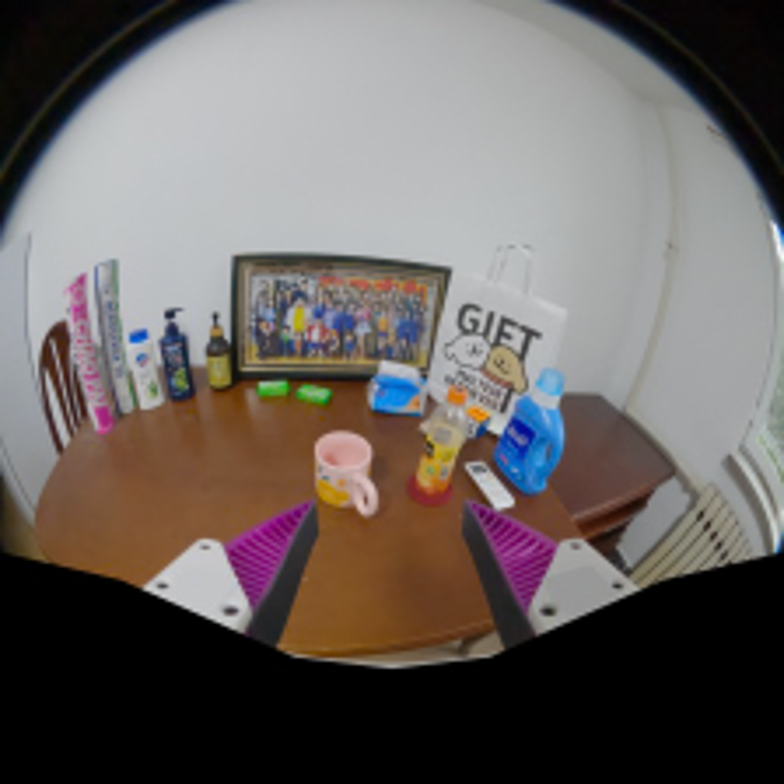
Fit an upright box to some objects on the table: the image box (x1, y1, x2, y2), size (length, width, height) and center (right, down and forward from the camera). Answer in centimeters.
1. pink mug: [315, 430, 378, 518], [13.4, 9.8, 9.4], [-8.0, 14.6, 49.9] cm

